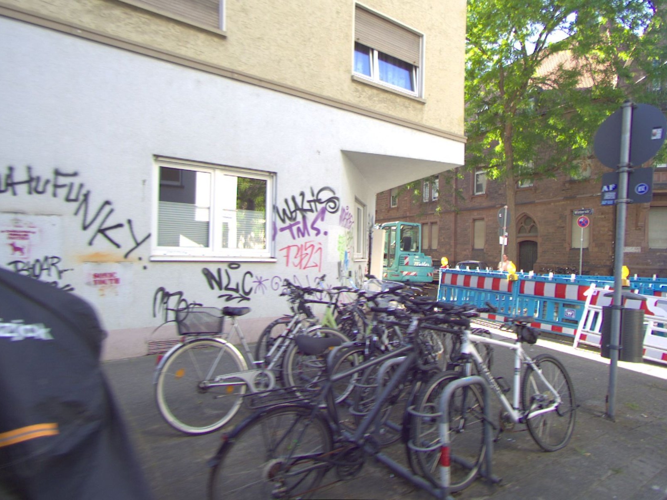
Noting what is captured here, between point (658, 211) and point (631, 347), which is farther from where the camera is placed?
point (658, 211)

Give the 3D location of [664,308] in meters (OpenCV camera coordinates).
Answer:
(4.76, 0.81, 5.89)

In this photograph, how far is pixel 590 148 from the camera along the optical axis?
160 inches

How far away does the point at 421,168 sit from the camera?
981 cm

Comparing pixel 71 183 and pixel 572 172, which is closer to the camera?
pixel 71 183

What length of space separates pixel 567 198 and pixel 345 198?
18916 millimetres

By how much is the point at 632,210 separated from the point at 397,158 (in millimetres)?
16657

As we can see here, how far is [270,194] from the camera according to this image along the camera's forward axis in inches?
260

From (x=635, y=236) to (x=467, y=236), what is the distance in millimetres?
10072

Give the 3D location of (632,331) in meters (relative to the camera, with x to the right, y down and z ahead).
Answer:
(2.82, 0.74, 3.86)

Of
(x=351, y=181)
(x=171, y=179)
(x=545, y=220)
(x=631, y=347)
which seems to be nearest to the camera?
(x=631, y=347)

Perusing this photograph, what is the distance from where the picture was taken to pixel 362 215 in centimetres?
1062

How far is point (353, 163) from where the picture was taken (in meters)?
8.91

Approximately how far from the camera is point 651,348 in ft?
19.2

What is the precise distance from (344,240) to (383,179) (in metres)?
3.51

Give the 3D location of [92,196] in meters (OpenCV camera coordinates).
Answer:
(-2.98, -0.64, 5.11)

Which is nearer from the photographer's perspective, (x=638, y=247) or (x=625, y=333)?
(x=625, y=333)

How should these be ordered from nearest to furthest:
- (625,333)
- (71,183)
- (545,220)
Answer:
1. (625,333)
2. (71,183)
3. (545,220)

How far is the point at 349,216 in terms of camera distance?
8654 millimetres

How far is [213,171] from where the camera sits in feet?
20.0

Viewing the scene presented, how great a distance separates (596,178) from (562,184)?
21.1 m

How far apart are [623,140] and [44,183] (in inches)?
244

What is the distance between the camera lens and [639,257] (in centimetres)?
1973
